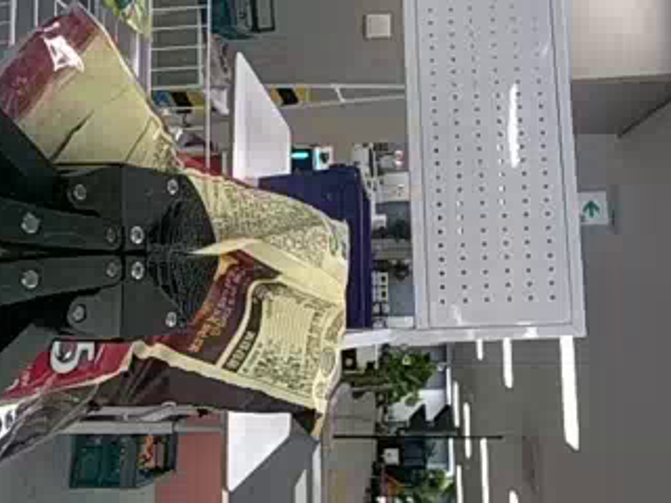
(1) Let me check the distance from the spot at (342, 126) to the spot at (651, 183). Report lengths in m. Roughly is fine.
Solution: It's about 1.84m.
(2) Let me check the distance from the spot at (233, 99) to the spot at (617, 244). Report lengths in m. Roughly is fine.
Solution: It's about 2.73m.
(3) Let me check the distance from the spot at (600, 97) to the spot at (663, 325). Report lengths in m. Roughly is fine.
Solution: It's about 1.31m.
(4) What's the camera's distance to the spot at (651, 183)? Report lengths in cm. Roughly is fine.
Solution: 249cm, roughly.
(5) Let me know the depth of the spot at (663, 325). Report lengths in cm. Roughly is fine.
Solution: The camera is 239cm from the spot at (663, 325).
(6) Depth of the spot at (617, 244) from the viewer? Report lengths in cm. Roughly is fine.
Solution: I'd say 292cm.
